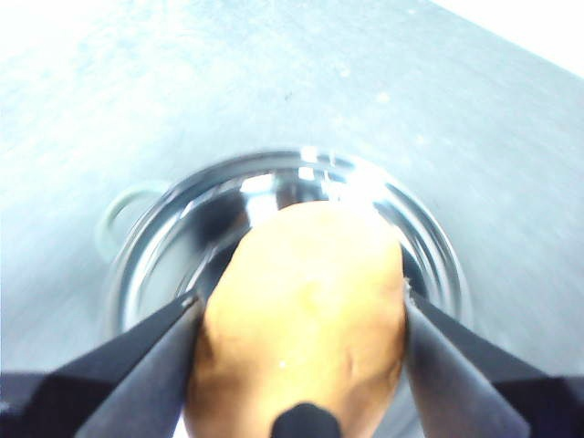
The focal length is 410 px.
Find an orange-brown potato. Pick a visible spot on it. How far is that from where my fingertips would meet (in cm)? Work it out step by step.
Where the fingertips would meet: pixel (298, 297), depth ≈ 13.4 cm
Orange-brown potato: pixel (305, 319), depth ≈ 9.5 cm
Ahead = object depth - fingertip depth = 9.5 - 13.4 = -3.9 cm
Right of the fingertips ≈ 0.1 cm
Down from the fingertips ≈ -0.2 cm
Total distance = √(ahead² + right² + down²) = √((-3.9)² + 0.1² + (-0.2)²) = 3.9 cm
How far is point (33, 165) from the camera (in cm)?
46.8
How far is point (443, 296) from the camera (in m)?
0.267
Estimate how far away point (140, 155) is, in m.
0.474
